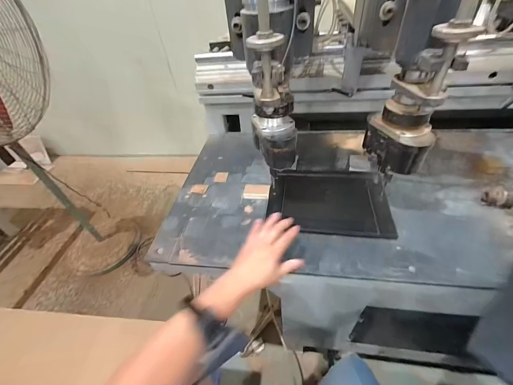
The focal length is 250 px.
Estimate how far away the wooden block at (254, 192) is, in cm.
66.7
